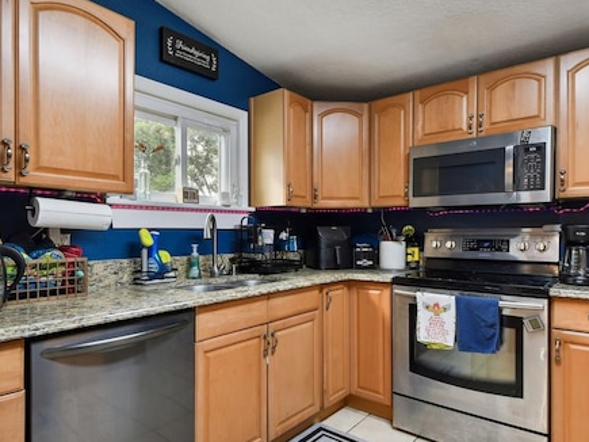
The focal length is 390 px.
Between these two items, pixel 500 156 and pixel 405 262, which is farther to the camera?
pixel 405 262

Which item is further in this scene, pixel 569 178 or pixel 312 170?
pixel 312 170

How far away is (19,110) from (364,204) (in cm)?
220

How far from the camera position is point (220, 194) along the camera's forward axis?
259 cm

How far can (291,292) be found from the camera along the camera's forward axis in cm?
213

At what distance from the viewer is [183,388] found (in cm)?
155

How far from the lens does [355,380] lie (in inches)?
102

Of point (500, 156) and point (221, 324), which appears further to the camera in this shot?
point (500, 156)

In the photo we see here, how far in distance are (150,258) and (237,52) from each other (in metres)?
1.49

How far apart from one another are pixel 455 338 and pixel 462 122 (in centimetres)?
133

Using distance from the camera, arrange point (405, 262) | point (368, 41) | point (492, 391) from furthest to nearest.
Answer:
point (405, 262) → point (368, 41) → point (492, 391)

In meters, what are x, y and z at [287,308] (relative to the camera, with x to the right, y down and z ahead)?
(-0.04, 0.47, 2.10)

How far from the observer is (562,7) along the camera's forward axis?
6.83ft

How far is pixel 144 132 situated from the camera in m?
2.22

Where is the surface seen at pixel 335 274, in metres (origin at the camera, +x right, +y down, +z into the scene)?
(0.25, 0.34, 2.51)

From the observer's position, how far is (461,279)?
2352 mm

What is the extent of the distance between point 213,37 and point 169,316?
5.95 ft

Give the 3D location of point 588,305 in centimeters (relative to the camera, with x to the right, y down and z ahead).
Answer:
(136, 39, 190)

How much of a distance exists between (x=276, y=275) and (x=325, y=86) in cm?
158

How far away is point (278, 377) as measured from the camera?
6.71ft

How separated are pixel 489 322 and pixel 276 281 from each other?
111 centimetres

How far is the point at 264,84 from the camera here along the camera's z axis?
293 cm

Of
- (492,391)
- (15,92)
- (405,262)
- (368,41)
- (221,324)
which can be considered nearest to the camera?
(15,92)
